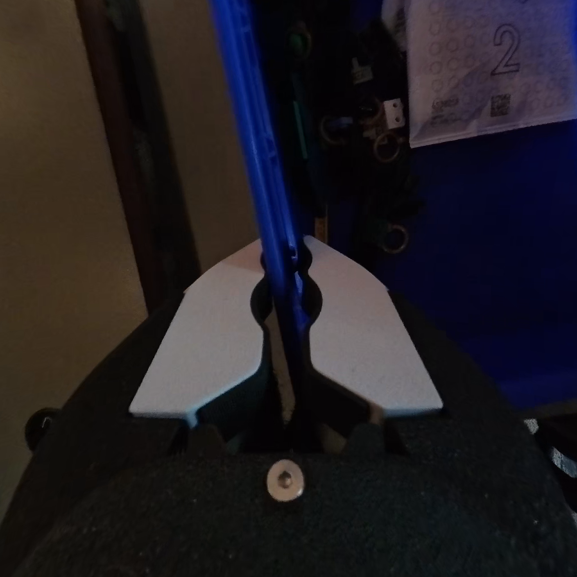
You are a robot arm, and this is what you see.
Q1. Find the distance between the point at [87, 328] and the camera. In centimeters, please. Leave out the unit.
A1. 18.5

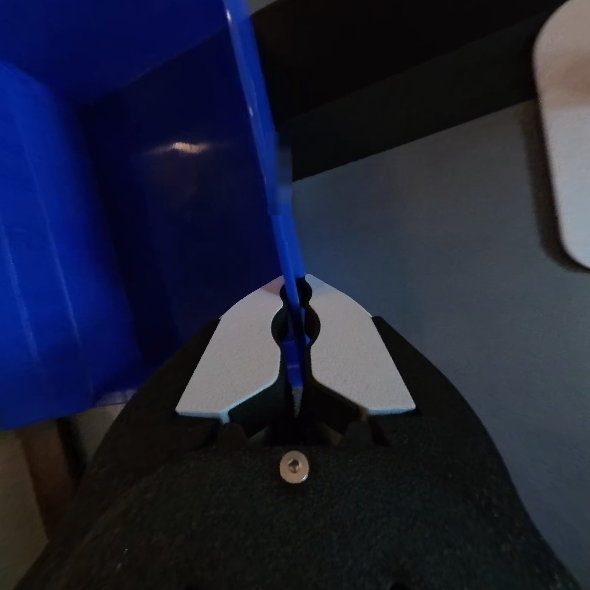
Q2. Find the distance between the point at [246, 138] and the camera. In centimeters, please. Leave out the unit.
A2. 19.9

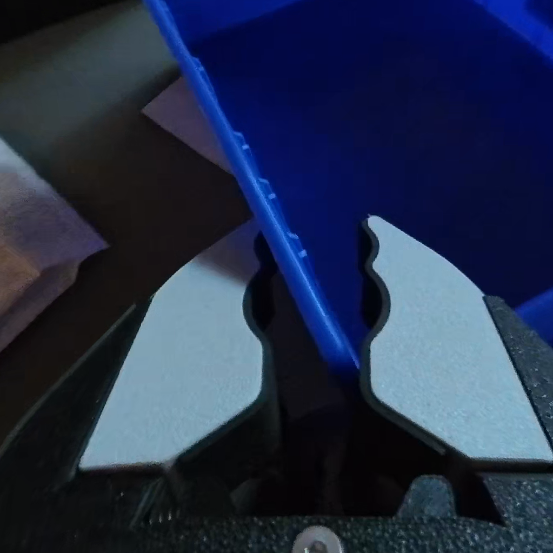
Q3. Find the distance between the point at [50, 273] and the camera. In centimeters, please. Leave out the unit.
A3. 22.2

